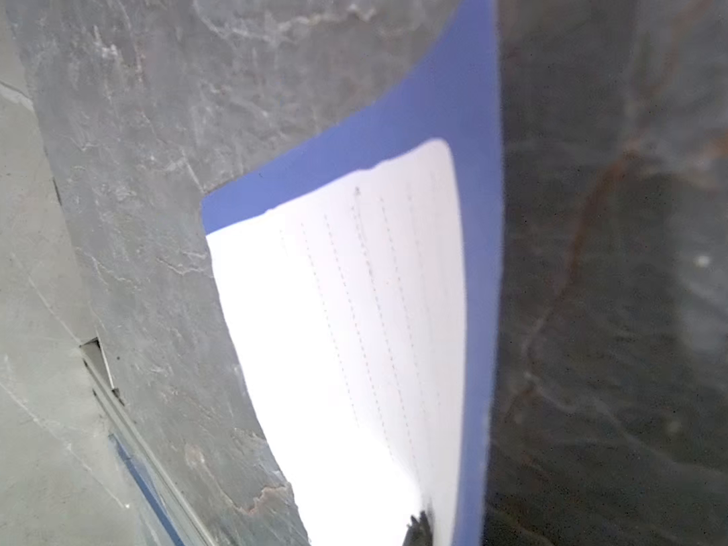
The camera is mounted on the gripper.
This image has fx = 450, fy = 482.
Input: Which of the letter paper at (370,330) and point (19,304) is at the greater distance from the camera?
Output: point (19,304)
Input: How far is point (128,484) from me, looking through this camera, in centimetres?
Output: 40.7 cm
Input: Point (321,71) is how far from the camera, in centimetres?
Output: 8.3 cm
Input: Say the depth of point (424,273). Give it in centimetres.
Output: 7.6 cm
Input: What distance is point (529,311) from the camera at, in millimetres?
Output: 62 mm
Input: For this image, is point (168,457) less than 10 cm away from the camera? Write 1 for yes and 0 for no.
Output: 0
